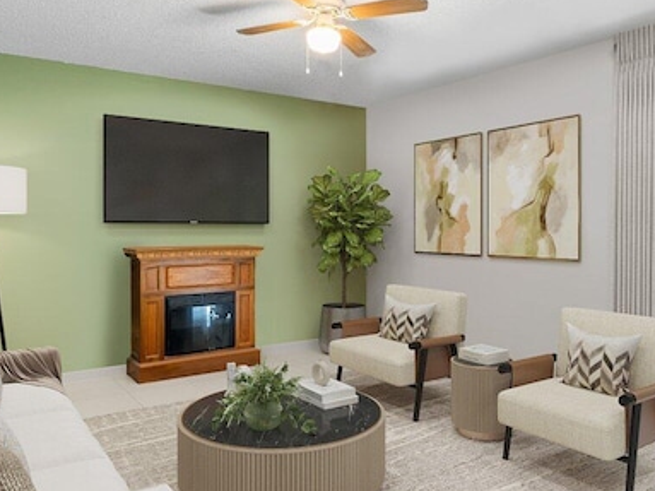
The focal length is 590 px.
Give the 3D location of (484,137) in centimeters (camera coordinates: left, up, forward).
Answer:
(-147, 101, 549)

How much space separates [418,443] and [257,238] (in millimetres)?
3164

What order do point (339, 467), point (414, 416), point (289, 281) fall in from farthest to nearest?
point (289, 281) → point (414, 416) → point (339, 467)

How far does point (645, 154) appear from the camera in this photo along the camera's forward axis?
4.19 m

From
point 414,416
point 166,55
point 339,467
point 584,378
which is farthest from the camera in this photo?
point 166,55

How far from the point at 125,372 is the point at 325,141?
129 inches

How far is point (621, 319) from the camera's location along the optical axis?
3.39m

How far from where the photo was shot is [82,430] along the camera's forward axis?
2.77 meters

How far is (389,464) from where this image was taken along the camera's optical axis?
11.0 feet

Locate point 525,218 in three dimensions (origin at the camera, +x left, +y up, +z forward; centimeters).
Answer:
(-173, 24, 510)

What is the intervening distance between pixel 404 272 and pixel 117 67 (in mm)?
3536

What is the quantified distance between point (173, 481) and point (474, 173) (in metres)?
3.84

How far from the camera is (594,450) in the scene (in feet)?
9.52

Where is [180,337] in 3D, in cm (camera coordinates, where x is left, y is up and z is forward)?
(136, -86, 542)

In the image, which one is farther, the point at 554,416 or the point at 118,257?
the point at 118,257

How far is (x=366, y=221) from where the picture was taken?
6215 millimetres

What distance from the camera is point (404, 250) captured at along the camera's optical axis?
6.49 m

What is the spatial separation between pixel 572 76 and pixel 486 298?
2060mm

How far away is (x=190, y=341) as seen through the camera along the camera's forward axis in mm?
5479

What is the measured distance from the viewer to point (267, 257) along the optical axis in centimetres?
631

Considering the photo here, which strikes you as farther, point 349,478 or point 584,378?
point 584,378

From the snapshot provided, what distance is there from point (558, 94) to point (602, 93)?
0.39m
